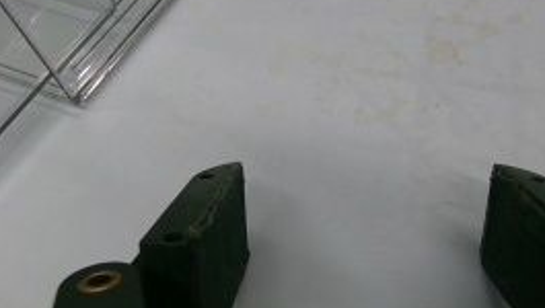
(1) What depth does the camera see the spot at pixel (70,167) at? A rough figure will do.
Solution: 13 cm
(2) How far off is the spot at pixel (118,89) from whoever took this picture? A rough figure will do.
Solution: 14 cm
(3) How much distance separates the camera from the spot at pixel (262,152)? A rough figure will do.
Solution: 13 cm
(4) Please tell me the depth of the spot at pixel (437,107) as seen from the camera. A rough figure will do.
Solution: 13 cm
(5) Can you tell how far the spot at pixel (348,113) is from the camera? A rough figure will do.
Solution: 13 cm
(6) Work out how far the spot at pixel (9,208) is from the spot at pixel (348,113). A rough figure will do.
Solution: 9 cm
